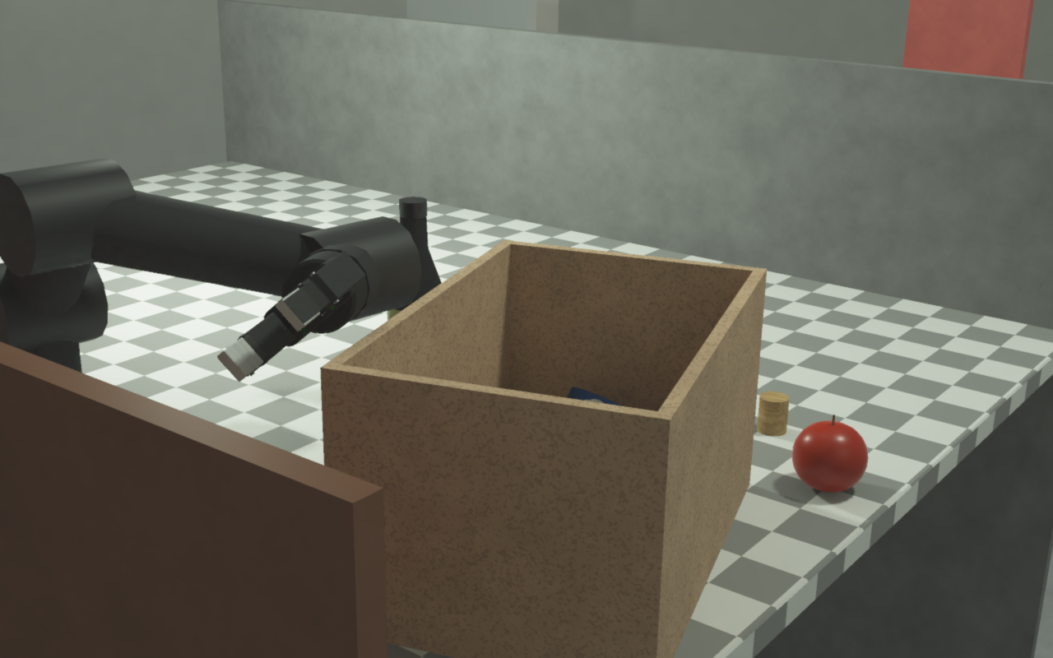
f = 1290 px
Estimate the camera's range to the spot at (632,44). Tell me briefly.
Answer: About 2.01 m.
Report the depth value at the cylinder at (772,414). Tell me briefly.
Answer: Its depth is about 1.37 m.
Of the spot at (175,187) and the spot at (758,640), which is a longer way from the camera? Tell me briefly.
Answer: My answer is the spot at (175,187).
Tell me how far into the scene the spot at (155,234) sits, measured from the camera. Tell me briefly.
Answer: The spot at (155,234) sits about 1.18 m away.
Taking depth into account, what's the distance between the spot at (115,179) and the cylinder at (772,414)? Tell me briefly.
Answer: Just about 0.70 m.
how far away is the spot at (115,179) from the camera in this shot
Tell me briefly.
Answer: Depth: 1.18 m.
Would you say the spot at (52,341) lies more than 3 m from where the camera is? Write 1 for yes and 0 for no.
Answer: 0
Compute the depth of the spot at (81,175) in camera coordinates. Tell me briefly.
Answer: The camera is 1.17 m from the spot at (81,175).
